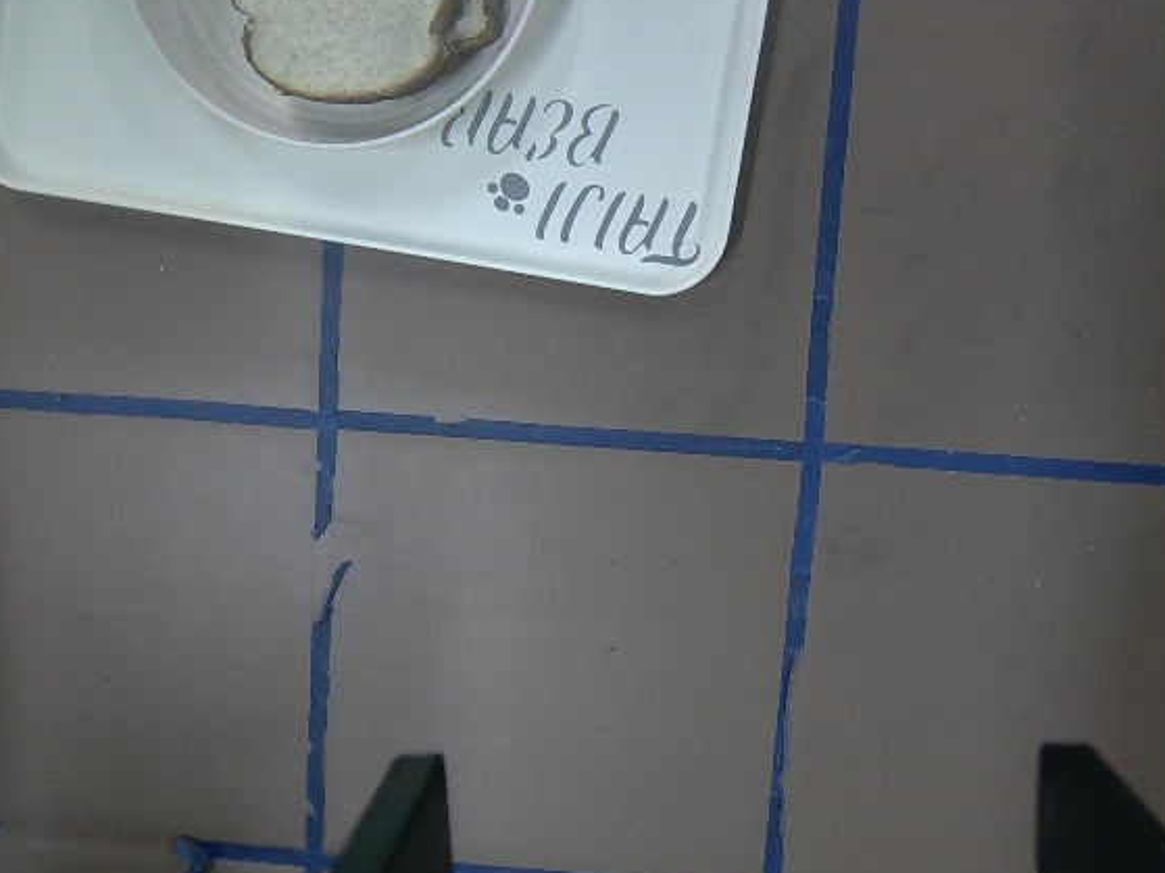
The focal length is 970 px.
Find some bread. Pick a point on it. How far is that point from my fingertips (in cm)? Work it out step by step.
Where the fingertips would meet: pixel (736, 769), depth ≈ 16.0 cm
Bread: pixel (361, 9), depth ≈ 44.8 cm
Forward = object depth − fingertip depth = 44.8 − 16.0 = 28.8 cm
Right of the fingertips ≈ -15.2 cm
Down from the fingertips ≈ -24.8 cm
Distance = √(forward² + right² + down²) = √(28.8² + (-15.2)² + (-24.8)²) = 40.9 cm
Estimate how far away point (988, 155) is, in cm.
46.4
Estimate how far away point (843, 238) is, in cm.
47.2
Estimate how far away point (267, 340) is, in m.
0.487
